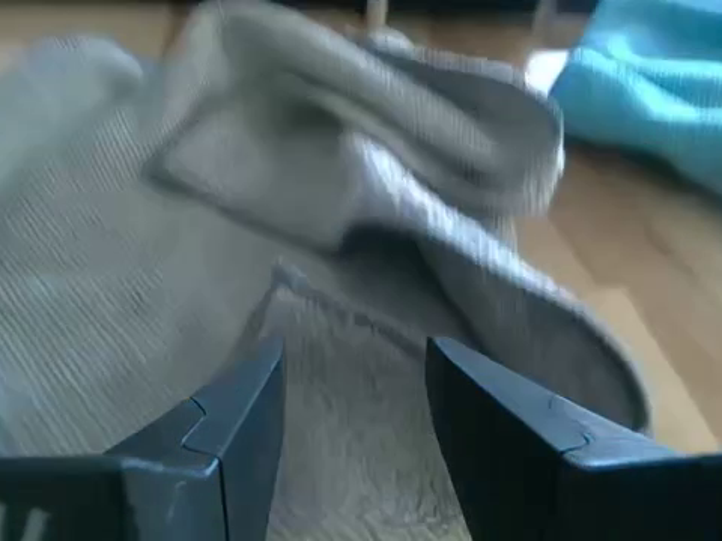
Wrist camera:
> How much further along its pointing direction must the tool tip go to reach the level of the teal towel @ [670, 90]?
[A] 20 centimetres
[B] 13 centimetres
B
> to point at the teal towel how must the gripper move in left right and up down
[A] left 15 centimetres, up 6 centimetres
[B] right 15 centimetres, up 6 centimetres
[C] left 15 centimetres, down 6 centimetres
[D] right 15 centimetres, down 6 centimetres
B
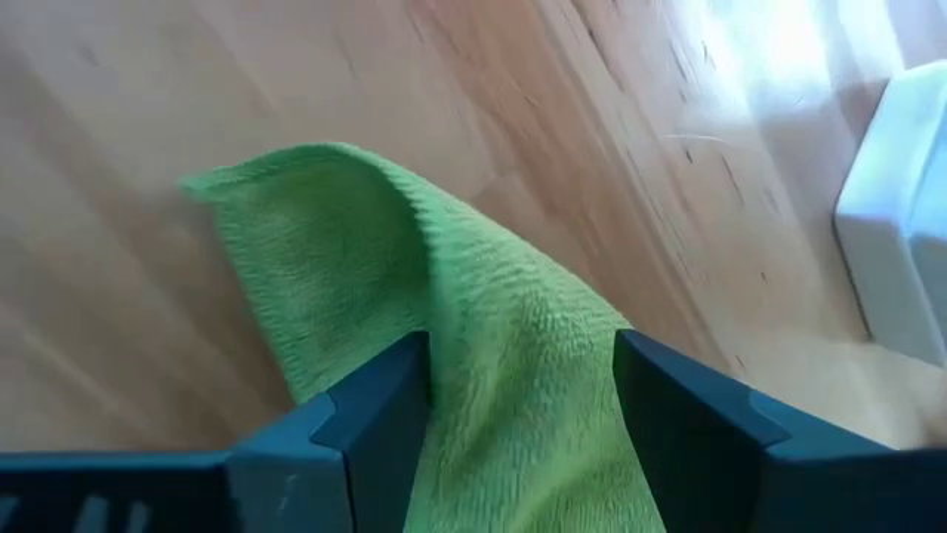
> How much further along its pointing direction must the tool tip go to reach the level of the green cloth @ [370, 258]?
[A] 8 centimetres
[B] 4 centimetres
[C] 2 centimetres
C
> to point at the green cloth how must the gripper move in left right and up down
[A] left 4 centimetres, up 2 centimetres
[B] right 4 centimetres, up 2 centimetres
A
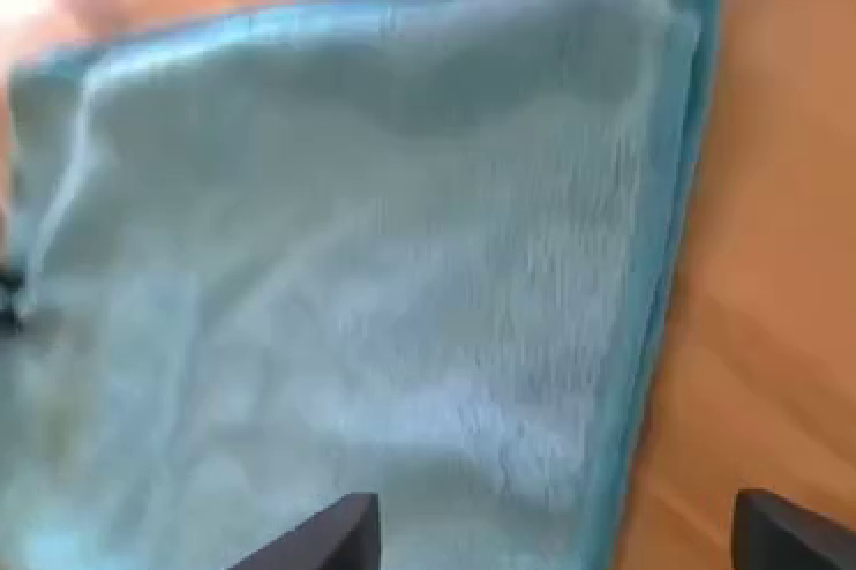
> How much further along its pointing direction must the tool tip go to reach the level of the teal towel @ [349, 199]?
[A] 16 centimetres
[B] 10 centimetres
B
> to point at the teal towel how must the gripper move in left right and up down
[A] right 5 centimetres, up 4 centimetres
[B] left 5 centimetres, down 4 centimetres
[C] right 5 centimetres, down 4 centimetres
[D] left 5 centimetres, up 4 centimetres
D
